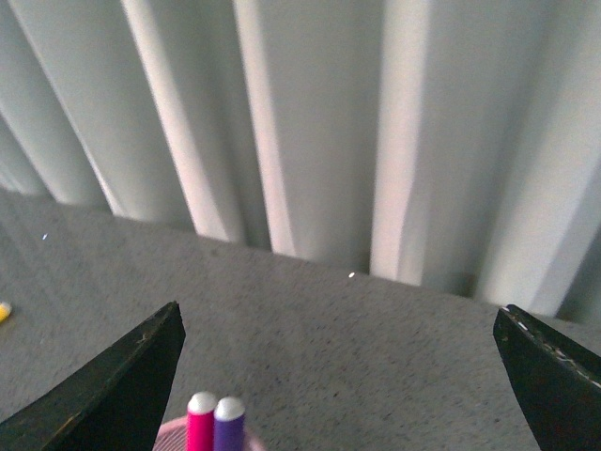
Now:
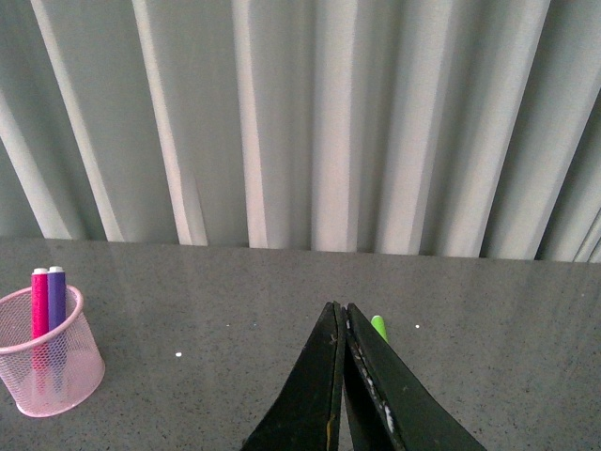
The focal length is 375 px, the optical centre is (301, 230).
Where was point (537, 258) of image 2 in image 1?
out of view
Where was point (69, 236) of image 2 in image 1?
[228, 240]
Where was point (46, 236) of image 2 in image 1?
[200, 236]
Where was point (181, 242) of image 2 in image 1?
[379, 273]
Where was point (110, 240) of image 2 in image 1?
[278, 253]
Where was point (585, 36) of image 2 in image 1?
out of view
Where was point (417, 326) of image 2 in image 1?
out of view
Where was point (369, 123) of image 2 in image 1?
out of view
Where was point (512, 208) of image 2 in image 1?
out of view
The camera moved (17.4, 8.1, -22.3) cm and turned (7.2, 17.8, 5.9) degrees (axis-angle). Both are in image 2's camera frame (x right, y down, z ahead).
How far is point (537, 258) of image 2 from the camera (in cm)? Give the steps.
Match in image 1: out of view, so can't triangulate
Depth ≈ 62.8 cm
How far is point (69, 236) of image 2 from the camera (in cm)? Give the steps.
Match in image 1: (228, 240)
Lens distortion: small
Corrected for the turn = (228, 240) rotated by (-7.2, -17.8, -5.9) degrees = (97, 307)
Shift in y = 307 - 236 = 71 px
Pixels from centre = 307 - 230 = 77 px
Depth = (focal length · move down - pixels from centre · move ahead) / shift = (375 · 8.1 - 77 · (-22.3)) / 71 = (3037.5 - (-1717.1)) / 71 = 4754.6 / 71 = 67.0 cm
